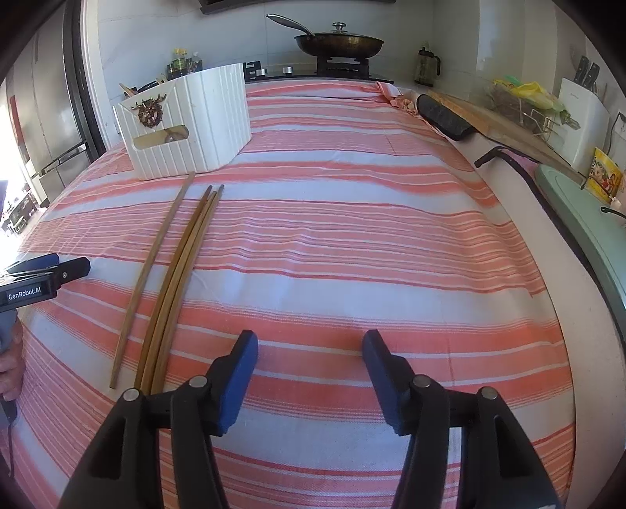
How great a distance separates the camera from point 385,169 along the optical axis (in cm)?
23.0

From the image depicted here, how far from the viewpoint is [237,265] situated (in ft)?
0.511

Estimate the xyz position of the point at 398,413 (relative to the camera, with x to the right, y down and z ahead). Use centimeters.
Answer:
(2.9, 4.7, 6.5)

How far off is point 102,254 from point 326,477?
253mm

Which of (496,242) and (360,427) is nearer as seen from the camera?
(360,427)

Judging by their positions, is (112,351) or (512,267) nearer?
(112,351)

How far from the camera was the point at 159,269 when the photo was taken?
15.5cm

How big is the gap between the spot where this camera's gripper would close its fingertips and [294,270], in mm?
44

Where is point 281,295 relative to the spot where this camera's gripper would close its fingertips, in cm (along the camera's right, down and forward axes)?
(-1.7, -2.2, 1.1)

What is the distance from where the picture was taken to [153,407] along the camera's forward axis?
0.202 feet

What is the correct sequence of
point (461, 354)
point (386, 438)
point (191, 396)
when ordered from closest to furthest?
1. point (191, 396)
2. point (386, 438)
3. point (461, 354)

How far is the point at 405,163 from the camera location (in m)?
0.237

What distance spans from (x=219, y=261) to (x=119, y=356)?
0.097 metres

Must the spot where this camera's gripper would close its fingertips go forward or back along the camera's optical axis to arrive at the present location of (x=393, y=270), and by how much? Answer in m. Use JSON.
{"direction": "forward", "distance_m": 0.019}

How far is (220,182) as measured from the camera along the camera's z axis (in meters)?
0.228

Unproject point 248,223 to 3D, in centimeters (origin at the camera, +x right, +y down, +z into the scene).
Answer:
(-4.7, -3.7, 18.2)

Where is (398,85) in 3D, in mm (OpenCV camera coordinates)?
(257, -530, 504)

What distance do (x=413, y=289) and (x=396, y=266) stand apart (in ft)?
0.066

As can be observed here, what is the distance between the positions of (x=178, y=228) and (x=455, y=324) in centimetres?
22.1

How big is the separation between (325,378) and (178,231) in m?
0.164

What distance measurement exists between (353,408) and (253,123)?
43.5 centimetres

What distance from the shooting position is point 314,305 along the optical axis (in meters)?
0.135

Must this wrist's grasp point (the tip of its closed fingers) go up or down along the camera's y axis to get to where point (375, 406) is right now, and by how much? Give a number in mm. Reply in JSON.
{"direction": "down", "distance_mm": 28}

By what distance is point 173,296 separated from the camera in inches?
5.46

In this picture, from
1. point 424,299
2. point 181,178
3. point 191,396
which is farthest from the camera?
point 181,178

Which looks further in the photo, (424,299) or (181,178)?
(181,178)

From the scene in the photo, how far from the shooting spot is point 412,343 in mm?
117
